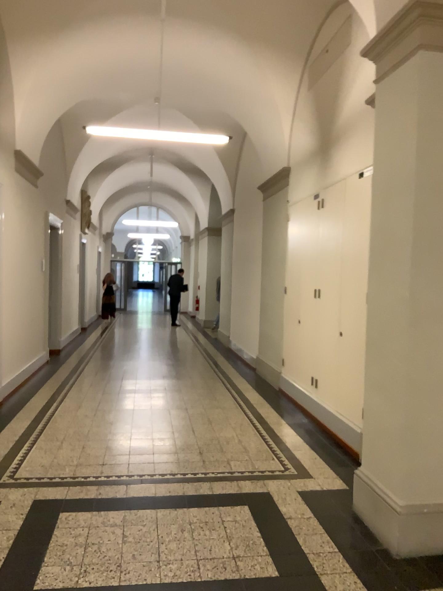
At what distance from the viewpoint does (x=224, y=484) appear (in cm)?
360

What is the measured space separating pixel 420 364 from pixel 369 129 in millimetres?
2557

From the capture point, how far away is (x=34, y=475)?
3639 millimetres

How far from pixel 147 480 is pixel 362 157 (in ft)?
10.7

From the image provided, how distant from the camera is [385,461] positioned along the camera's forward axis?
9.82 feet

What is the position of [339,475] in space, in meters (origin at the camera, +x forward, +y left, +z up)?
(3.86, -0.91, -1.41)

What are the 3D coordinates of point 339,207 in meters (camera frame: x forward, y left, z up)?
(4.91, -1.16, 0.85)

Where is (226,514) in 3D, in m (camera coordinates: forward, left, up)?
(3.13, -0.02, -1.39)

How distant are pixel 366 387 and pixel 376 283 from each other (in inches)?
26.4

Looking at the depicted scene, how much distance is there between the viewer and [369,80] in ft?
15.0

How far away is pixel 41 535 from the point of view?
2.84 m

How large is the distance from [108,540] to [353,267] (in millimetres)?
3129

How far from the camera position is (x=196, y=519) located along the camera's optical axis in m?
3.06

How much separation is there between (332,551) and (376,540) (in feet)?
1.07

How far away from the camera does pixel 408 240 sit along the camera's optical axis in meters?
2.75

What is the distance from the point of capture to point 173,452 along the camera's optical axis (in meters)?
4.21

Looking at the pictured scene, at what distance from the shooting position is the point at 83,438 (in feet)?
14.6
